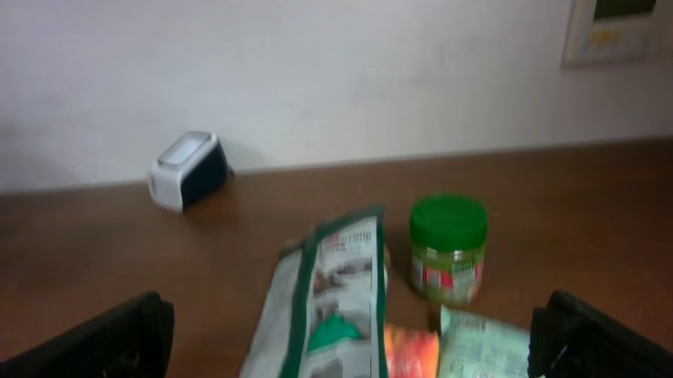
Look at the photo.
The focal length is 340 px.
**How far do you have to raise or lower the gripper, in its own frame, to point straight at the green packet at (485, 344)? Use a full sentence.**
The up/down offset of the green packet at (485, 344) from the tool axis, in the gripper frame, is 12.5 cm down.

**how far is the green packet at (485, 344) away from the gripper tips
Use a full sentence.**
Distance from the claw tips to the green packet at (485, 344) is estimated at 19.0 cm.

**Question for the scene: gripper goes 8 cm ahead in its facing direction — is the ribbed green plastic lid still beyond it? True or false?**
True

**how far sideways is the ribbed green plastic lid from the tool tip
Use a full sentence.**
The horizontal offset in the image from the tool tip to the ribbed green plastic lid is 9.7 cm right.

